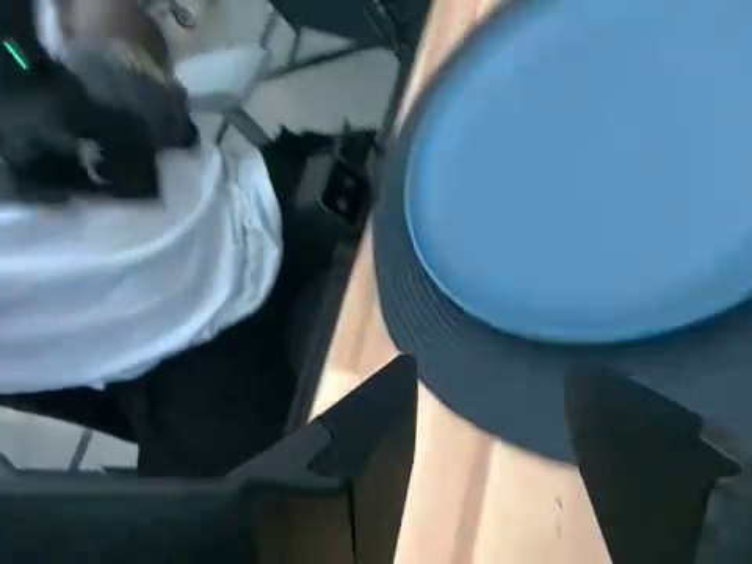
(1) alignment move for the blue plate seen at (650, 163)? Reply in plain English.
Solution: The sideways and vertical offset from the gripper's axis to the blue plate seen at (650, 163) is 108 mm to the right and 20 mm up.
(2) How far from the camera would you say the blue plate seen at (650, 163) is? Reply in plain English.
Solution: The camera sees the blue plate seen at (650, 163) at a depth of 286 mm.
